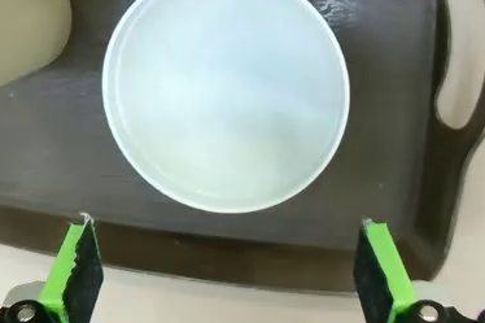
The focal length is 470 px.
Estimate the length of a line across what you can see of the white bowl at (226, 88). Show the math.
Physical size: about 11.4 cm
Edges: (103, 90), (349, 90)
Apparent size = 349 - 103 = 246 px
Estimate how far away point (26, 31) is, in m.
0.223
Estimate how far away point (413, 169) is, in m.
0.252
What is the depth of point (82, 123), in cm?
28.9
